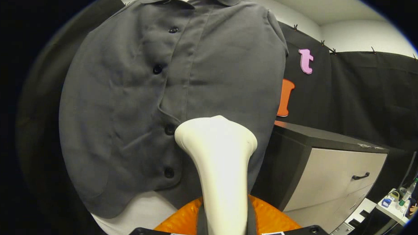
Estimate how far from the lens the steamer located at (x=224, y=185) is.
10.5cm.

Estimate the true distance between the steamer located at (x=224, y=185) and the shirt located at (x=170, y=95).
17.9cm.

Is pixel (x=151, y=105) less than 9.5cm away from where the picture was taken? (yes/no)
No.

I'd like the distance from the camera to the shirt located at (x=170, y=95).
23.1cm.

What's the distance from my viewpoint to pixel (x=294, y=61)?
98.6cm.

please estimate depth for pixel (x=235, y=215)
8.4cm.

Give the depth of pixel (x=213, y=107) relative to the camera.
23.8cm.

